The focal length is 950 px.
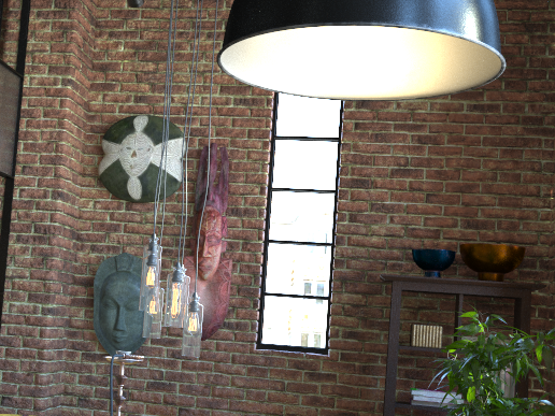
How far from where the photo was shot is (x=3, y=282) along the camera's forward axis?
5228mm

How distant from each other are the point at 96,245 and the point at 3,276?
61cm

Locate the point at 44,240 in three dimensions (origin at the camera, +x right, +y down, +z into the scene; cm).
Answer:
(-131, 18, 524)

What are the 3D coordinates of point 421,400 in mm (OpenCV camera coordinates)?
(737, 998, 5009)

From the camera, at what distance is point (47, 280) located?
521 cm

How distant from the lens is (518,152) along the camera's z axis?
5.43 metres

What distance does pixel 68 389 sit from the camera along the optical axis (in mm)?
5491

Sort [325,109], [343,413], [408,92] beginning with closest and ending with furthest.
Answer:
1. [408,92]
2. [343,413]
3. [325,109]

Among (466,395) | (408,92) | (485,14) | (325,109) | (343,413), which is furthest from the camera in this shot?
(325,109)

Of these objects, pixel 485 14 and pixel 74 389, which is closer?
pixel 485 14

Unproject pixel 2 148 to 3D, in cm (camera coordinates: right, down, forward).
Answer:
(-153, -33, 515)

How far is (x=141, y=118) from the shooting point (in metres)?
5.54

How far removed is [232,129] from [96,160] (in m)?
0.85

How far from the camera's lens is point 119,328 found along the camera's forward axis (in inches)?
212

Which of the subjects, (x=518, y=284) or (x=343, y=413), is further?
(x=343, y=413)

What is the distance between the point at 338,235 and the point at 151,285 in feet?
6.08

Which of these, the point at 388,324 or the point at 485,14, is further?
the point at 388,324

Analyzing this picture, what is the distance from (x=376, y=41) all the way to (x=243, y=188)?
351 cm

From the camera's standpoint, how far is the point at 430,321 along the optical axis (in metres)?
5.37

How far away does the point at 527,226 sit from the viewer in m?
5.38

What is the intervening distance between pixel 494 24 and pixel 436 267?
3.43 m

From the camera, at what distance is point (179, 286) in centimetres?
386

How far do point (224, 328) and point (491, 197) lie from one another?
65.1 inches
